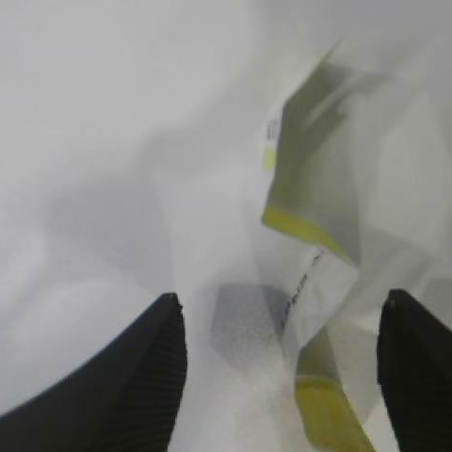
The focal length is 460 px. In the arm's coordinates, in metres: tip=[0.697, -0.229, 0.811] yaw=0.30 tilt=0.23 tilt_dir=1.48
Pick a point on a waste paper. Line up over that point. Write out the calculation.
Waste paper: at (312, 283)
Going straight down, the gripper lands at: (274, 283)
Gap right in the picture: about 0.011 m
Gap up in the picture: about 0.000 m
Picture right, in the arm's axes = (cos(yaw), sin(yaw)) = (cos(0.30), sin(0.30)) = (0.955, 0.296)
Picture up, in the arm's axes = (-sin(yaw), cos(yaw)) = (-0.296, 0.955)
Move = gap right * picture right + gap up * picture up = 0.011 * (0.955, 0.296) + 0.000 * (-0.296, 0.955) = (0.011, 0.003) m
Goal = tip + move = (0.697, -0.229) + (0.011, 0.003) = (0.708, -0.226) m
Distance to move = sqrt(0.011^2 + 0.003^2) = 0.011 m
Lined up to begin with (within 0.02 m)? 0.011 < 0.02, so yes
